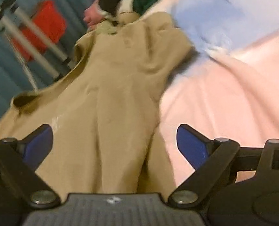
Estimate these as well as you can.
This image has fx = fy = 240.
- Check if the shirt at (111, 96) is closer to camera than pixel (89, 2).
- yes
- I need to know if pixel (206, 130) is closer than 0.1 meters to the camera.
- no
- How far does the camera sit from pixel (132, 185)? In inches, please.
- Maybe 9.0 inches.
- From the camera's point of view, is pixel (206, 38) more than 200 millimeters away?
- yes
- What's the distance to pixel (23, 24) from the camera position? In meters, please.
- About 1.063 meters.
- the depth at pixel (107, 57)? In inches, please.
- Pixel (107, 57) sits about 16.6 inches away.
